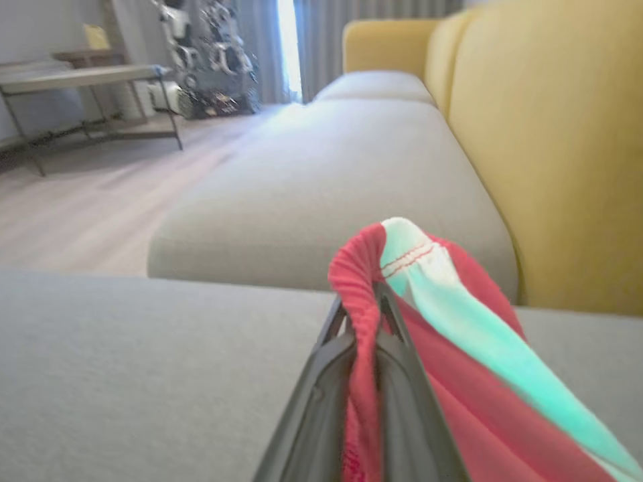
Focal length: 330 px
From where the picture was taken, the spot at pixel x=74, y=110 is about 241.0 centimetres away.
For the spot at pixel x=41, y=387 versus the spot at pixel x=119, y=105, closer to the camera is the spot at pixel x=41, y=387.
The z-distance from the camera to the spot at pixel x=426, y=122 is 95.6 centimetres.
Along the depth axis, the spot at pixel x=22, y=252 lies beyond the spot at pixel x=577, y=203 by 84.4 centimetres.
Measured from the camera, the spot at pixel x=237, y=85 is 311.7 centimetres away.
